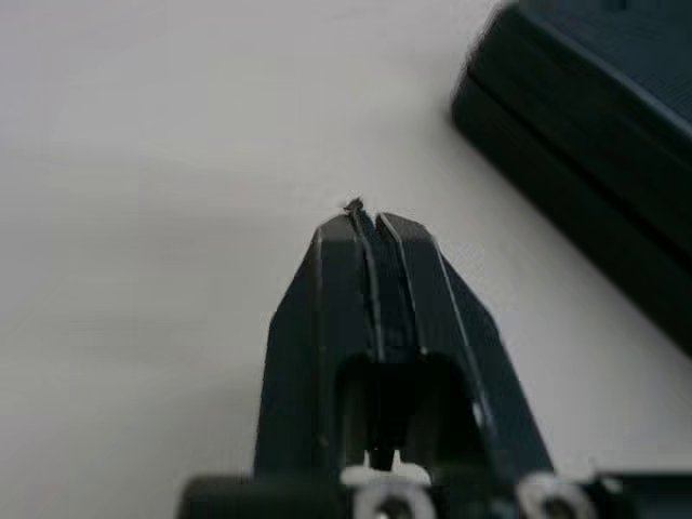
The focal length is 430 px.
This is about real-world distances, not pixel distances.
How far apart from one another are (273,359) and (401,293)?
21mm

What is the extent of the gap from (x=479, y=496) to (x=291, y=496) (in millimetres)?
24

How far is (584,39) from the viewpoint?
156 millimetres

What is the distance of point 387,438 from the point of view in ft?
0.213

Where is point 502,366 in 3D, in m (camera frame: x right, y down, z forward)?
(0.022, 0.015, 0.059)

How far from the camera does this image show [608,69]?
14.7 cm

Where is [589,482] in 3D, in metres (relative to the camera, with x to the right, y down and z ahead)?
(0.030, 0.027, 0.051)

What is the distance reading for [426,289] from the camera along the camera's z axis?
2.49 inches

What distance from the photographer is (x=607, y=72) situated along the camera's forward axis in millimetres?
147

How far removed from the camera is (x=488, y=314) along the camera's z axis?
64 mm

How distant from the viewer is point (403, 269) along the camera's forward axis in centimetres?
6.6

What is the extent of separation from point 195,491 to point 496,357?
4.2 centimetres

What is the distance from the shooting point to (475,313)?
2.49 inches

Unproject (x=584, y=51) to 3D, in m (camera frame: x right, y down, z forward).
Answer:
(0.086, -0.075, 0.152)

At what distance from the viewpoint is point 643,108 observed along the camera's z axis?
0.464 ft
